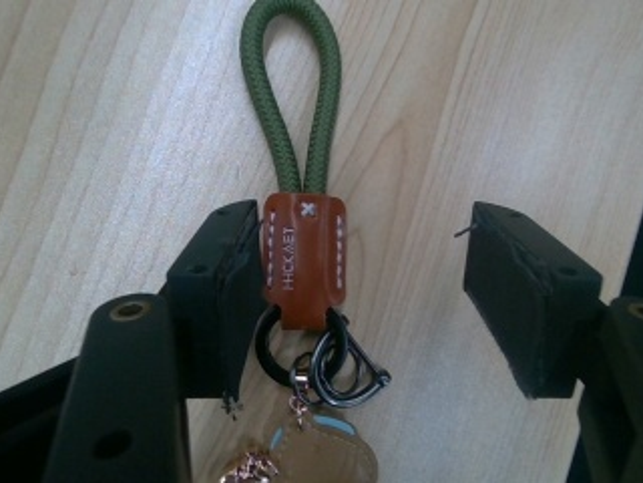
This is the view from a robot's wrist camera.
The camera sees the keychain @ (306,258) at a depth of 13 cm.
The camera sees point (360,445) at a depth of 14 cm.
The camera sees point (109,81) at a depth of 14 cm.
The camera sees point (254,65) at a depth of 14 cm.
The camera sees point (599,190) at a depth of 16 cm.
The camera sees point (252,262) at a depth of 10 cm.
